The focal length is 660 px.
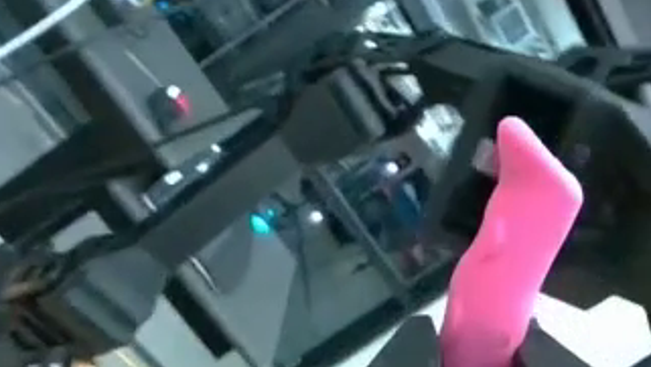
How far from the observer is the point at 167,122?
101.0cm

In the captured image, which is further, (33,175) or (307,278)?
(307,278)

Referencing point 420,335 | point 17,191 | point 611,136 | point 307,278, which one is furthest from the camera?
point 307,278

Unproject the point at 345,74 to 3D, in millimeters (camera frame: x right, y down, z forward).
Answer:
(17, -84, 516)

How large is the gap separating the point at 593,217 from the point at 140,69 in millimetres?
1003

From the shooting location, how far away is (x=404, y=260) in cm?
392.3

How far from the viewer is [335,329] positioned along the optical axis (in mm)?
3969

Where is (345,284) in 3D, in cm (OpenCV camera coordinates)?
(13.1, 61.2, 393.6)

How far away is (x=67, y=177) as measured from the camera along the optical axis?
951mm

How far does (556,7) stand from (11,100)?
2.823 metres

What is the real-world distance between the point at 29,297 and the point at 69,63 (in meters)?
0.493

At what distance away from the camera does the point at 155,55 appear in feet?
3.969

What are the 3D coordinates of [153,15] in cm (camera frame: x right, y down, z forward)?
(-31.8, -31.4, 130.3)

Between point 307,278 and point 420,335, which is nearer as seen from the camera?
point 420,335

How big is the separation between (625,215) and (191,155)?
925 millimetres

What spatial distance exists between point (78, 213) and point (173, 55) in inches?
17.71

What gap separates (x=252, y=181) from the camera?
0.534 m

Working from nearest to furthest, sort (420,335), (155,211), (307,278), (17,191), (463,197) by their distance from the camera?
(420,335)
(463,197)
(155,211)
(17,191)
(307,278)

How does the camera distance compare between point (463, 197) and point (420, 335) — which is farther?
point (463, 197)

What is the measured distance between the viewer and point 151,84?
1.080 meters

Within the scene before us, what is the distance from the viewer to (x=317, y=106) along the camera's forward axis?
0.520m

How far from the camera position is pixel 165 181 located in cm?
99.4

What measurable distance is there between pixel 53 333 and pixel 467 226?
17.02 inches
